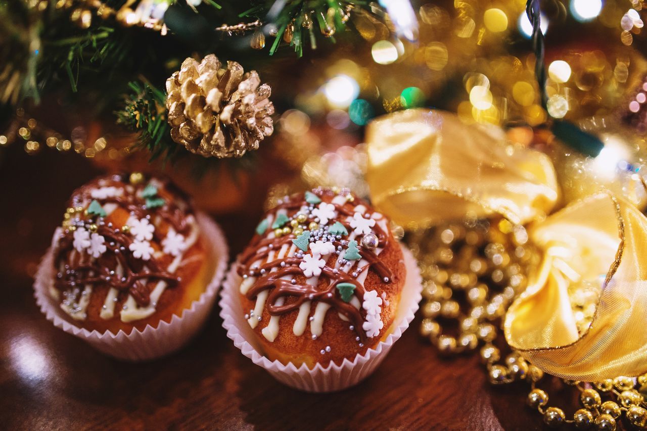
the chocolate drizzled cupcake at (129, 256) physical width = 70 mm
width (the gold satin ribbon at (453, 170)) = 43 mm
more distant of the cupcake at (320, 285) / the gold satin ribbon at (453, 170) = the gold satin ribbon
